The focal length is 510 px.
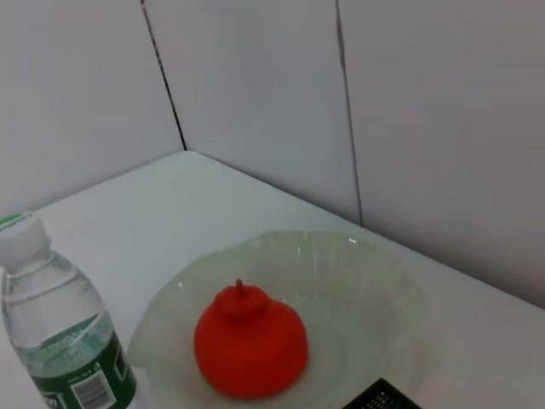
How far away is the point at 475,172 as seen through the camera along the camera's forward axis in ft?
1.42

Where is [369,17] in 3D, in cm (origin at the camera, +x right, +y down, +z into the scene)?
(7.9, -16.4, 45.2)

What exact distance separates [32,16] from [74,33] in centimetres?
5.5

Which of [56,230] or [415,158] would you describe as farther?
[56,230]

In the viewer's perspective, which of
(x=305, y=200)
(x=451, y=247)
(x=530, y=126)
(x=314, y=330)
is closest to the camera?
(x=530, y=126)

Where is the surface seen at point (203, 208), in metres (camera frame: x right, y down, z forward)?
(-0.096, 0.003, 0.669)

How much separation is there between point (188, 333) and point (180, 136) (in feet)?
1.62

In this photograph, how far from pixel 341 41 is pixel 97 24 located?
40.1cm

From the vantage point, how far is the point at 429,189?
484 millimetres

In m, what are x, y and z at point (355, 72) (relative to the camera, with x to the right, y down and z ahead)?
(0.074, -0.127, 0.495)

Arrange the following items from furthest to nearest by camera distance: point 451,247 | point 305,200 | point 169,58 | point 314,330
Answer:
point 169,58
point 305,200
point 451,247
point 314,330

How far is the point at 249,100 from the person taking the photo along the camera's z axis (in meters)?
0.66

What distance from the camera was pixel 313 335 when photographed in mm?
427

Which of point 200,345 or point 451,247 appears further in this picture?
point 451,247

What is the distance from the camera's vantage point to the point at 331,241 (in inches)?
18.05

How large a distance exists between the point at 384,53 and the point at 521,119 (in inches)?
5.27

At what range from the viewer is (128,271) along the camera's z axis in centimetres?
56.8

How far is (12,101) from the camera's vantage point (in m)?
0.70

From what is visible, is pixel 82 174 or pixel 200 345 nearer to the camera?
pixel 200 345

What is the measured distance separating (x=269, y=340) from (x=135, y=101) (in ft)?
1.77

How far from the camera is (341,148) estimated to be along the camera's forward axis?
562 millimetres

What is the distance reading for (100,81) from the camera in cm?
75.4

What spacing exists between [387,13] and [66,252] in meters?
0.45
